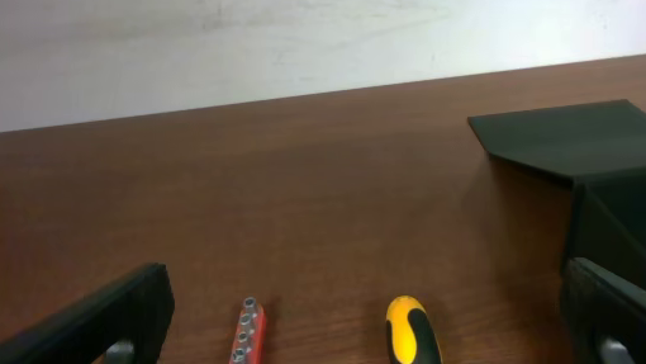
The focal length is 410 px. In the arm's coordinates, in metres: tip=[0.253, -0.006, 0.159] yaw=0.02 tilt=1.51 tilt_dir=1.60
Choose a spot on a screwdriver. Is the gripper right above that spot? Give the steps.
Screwdriver: pixel (405, 343)
Spot straight below the gripper: below the picture
Gap right in the picture ≈ 0.010 m
Gap up in the picture ≈ 0.080 m
Picture right, in the arm's axes = (cos(yaw), sin(yaw)) = (cos(0.02), sin(0.02)) = (1.000, 0.020)
Picture up, in the arm's axes = (-sin(yaw), cos(yaw)) = (-0.020, 1.000)
Move = gap right · picture right + gap up · picture up = 0.010 · (1.000, 0.020) + 0.080 · (-0.020, 1.000) = (0.008, 0.080) m
Target = tip + move = (0.253, -0.006) + (0.008, 0.080) = (0.261, 0.074) m
Length of the move = √(0.008² + 0.080²) = 0.080 m
Lined up (within 0.02 m)? 0.080 ≥ 0.02, so no
